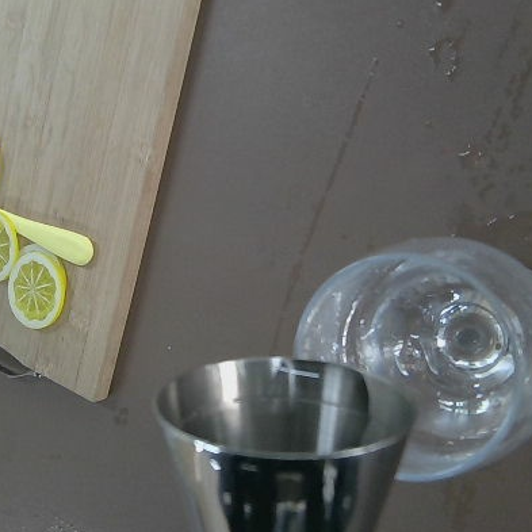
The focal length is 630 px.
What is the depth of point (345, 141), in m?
0.382
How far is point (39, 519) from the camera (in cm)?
51.9
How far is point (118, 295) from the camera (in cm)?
45.4
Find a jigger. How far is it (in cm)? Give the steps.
Pixel: (257, 500)
Edge pixels: (180, 479), (391, 479)
Apparent size = 391 - 180 = 211 px
Actual size ≈ 5.1 cm
Distance from the camera = focal length × actual size / apparent size = 630 × 5.1 / 211 = 15.2 cm
